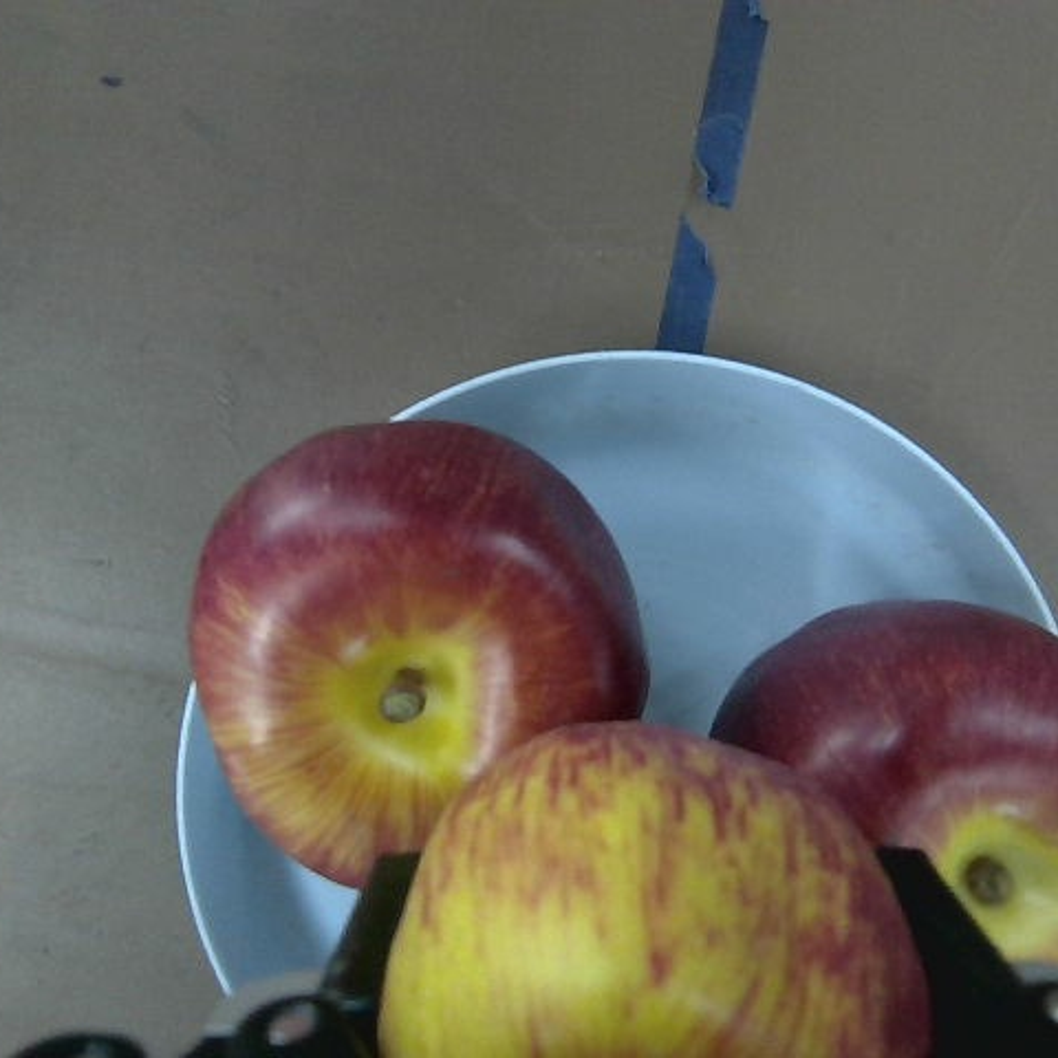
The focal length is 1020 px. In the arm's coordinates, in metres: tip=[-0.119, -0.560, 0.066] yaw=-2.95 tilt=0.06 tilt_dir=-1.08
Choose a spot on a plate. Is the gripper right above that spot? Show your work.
Plate: pixel (765, 505)
Going straight down, the gripper lands at: (633, 786)
Gap right in the image ≈ 0.028 m
Gap up in the image ≈ 0.062 m
Image right, in the arm's axes = (cos(yaw), sin(yaw)) = (cos(-2.95), sin(-2.95)) = (-0.982, -0.190)
Image up, in the arm's axes = (-sin(yaw), cos(yaw)) = (0.190, -0.982)
Move = gap right · image right + gap up · image up = 0.028 · (-0.982, -0.190) + 0.062 · (0.190, -0.982) = (-0.016, -0.066) m
New position = tip + move = (-0.119, -0.560) + (-0.016, -0.066) = (-0.135, -0.626) m
Distance to move = √((-0.016)² + (-0.066)²) = 0.068 m
Lined up (within 0.02 m)? 0.068 ≥ 0.02, so no
